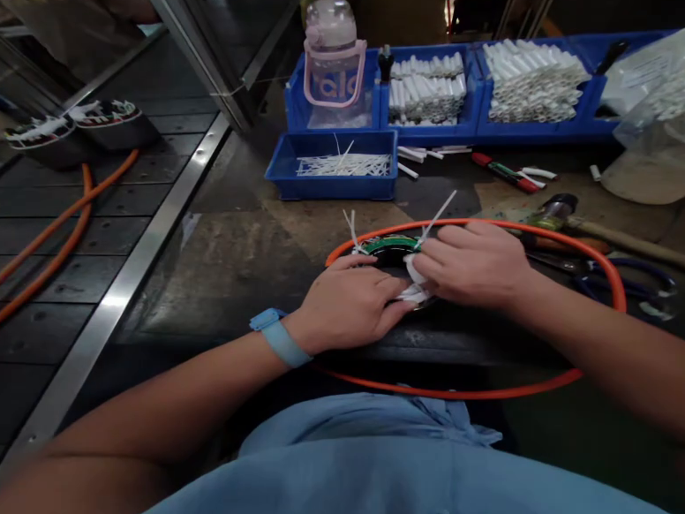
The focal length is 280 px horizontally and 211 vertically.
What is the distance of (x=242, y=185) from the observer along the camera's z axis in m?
0.511

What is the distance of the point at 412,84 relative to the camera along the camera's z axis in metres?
0.469

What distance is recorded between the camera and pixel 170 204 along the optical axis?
0.504m

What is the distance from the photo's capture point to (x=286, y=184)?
1.430 feet

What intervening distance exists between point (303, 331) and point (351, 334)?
42mm

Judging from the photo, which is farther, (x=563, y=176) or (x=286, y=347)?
(x=563, y=176)

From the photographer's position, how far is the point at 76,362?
36.1 cm

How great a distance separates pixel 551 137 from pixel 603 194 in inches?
5.91

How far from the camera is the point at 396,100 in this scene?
18.69 inches

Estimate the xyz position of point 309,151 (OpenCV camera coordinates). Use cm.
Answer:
(-6.3, -27.1, 54.9)

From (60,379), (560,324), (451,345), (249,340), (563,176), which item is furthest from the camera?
(563,176)

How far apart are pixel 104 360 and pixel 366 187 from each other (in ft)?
1.516

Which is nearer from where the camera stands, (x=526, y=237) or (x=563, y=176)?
(x=526, y=237)

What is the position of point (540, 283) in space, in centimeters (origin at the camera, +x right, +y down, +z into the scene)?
(16.1, 2.9, 21.6)

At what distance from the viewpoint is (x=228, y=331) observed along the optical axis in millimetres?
361

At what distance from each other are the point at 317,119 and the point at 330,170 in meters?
0.153

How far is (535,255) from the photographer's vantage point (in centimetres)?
35.5

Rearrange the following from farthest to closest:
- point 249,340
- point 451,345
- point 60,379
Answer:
point 60,379, point 451,345, point 249,340

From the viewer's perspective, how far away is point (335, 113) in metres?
0.512

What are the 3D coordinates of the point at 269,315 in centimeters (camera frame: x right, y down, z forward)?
(-6.5, 7.0, 25.0)

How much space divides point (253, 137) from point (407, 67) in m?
0.337

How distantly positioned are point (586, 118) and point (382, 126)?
315mm

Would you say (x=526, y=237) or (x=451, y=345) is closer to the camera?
(x=451, y=345)
